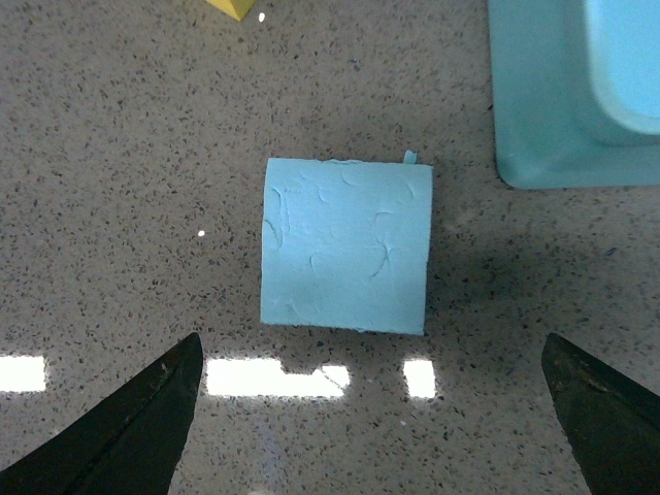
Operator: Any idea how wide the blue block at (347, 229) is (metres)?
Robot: 0.057 metres
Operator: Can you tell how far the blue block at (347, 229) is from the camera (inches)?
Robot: 5.6 inches
